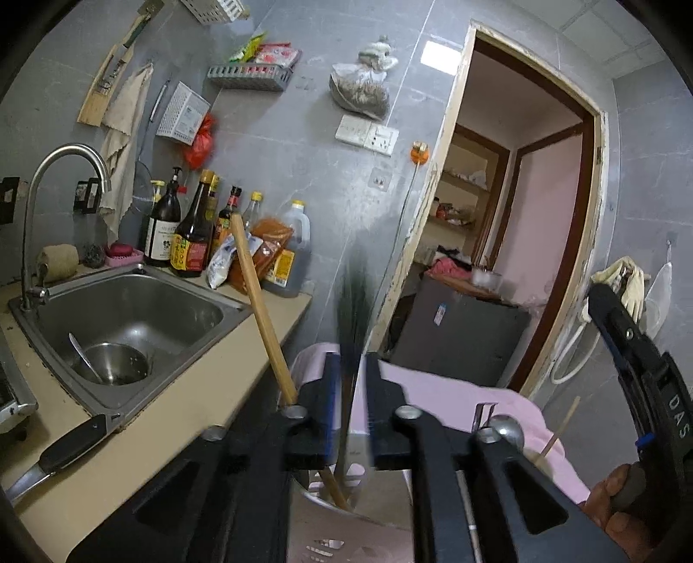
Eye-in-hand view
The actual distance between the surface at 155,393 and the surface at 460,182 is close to 89.4 in.
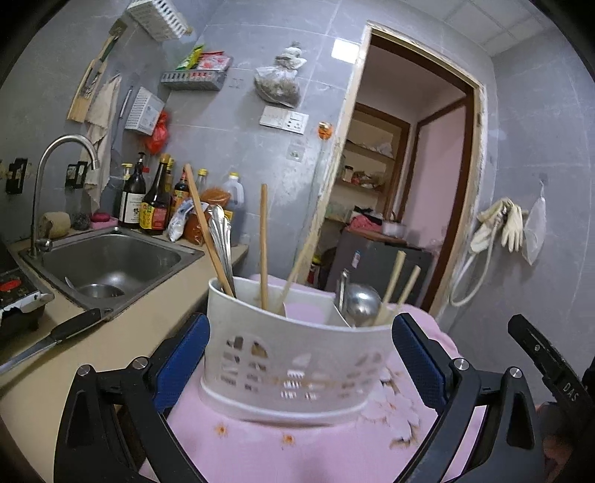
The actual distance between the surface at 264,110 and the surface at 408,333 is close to 35.1 in.
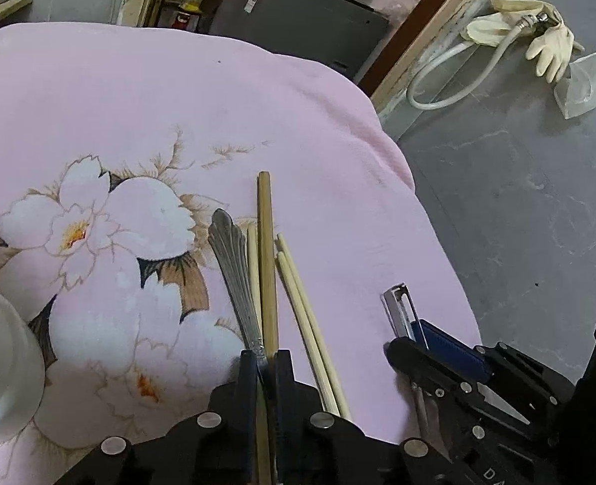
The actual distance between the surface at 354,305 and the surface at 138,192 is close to 5.2 in.
